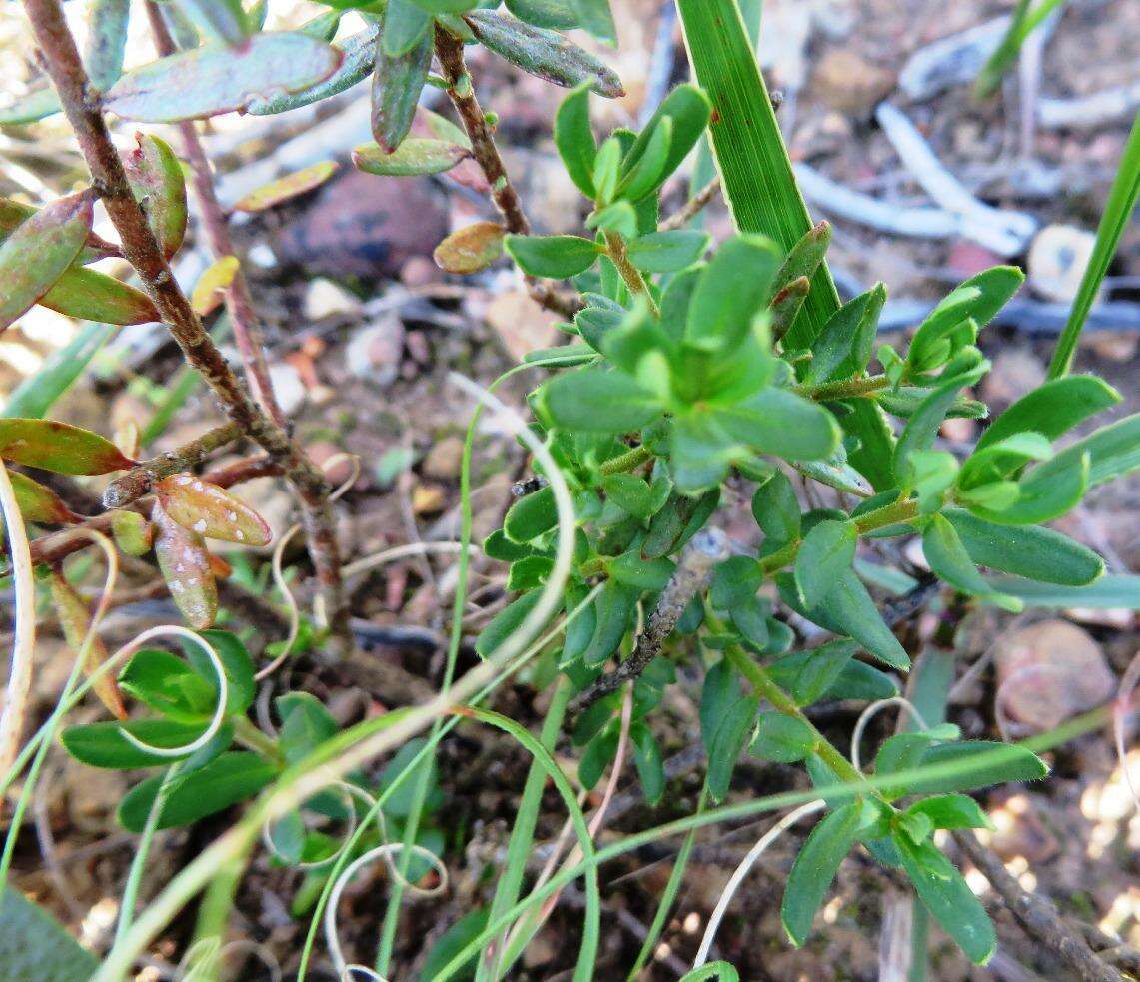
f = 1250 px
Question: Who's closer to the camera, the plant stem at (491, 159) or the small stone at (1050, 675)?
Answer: The plant stem

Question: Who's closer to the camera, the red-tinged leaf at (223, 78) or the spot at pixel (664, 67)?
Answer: The red-tinged leaf at (223, 78)

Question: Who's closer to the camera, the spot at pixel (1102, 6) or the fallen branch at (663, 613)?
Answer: The fallen branch at (663, 613)

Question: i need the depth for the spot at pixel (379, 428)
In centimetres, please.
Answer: Approx. 25.1 centimetres

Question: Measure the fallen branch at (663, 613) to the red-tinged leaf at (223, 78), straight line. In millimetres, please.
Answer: Approx. 78 millimetres

